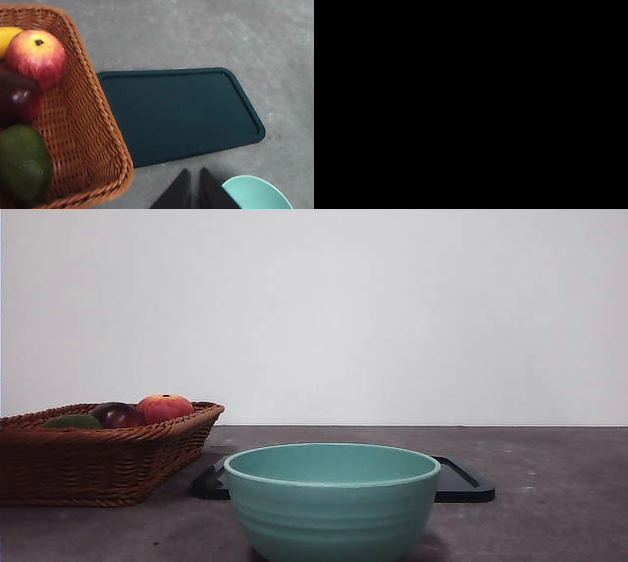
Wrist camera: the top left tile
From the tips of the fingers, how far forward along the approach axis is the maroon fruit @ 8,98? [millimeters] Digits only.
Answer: 229
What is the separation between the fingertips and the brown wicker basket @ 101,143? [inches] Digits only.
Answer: 11.3
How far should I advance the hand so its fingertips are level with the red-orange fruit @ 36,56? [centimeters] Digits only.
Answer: 27.8
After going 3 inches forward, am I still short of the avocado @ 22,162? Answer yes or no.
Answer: Yes.
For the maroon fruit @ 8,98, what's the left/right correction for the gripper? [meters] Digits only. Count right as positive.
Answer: -0.202
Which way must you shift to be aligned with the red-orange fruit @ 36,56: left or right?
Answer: left
